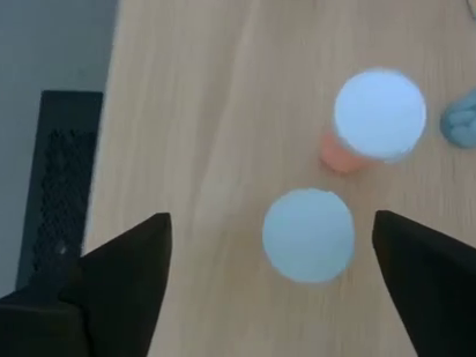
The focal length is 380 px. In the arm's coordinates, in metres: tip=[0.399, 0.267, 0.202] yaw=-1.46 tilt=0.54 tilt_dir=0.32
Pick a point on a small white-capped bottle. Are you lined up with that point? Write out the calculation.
Small white-capped bottle: at (310, 236)
Where the gripper would land: (272, 229)
Error right in the picture ≈ 0.011 m
Error up in the picture ≈ -0.002 m
Picture right, in the arm's axes = (cos(yaw), sin(yaw)) = (cos(-1.46), sin(-1.46)) = (0.111, -0.994)
Picture up, in the arm's axes = (-sin(yaw), cos(yaw)) = (0.994, 0.111)
Move = error right * picture right + error up * picture up = 0.011 * (0.111, -0.994) + (-0.002) * (0.994, 0.111) = (-0.001, -0.011) m
New position = tip + move = (0.399, 0.267) + (-0.001, -0.011) = (0.398, 0.256) m
Distance to move = sqrt((-0.001)^2 + (-0.011)^2) = 0.011 m
Lined up (within 0.02 m)? 0.011 < 0.02, so yes
